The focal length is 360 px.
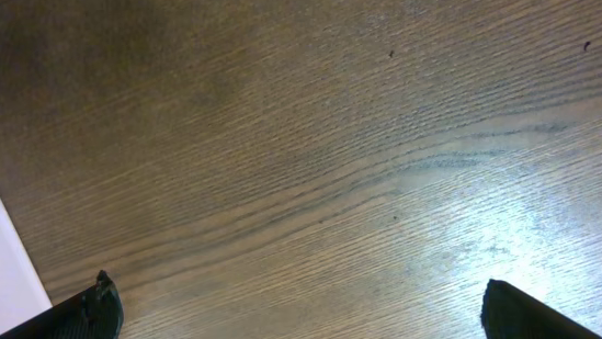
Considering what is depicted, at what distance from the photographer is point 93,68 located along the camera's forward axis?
0.180 meters

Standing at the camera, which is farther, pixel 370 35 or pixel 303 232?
pixel 303 232

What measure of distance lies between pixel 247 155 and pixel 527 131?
0.154 meters

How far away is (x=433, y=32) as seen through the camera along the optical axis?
7.18 inches

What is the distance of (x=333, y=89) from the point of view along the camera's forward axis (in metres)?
0.187

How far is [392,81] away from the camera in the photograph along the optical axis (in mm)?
187

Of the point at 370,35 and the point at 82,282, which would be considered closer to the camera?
the point at 370,35

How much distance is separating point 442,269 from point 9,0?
27.4 centimetres

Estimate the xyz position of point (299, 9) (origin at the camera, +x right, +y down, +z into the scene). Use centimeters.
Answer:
(-0.1, -8.0, 17.7)

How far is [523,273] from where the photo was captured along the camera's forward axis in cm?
21.8

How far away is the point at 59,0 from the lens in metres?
0.172

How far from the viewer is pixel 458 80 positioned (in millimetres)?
189

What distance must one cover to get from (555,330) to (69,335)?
98 mm

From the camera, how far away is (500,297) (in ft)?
0.287

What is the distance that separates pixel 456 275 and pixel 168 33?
213 millimetres

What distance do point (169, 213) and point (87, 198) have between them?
0.153 feet

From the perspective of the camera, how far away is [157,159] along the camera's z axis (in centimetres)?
19.3

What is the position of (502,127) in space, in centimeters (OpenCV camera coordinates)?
(11.0, -2.3, 19.5)

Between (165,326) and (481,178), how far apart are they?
20.9 cm

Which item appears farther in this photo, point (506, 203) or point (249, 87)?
point (506, 203)

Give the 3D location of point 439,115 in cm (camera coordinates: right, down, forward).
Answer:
(7.4, -2.9, 19.3)
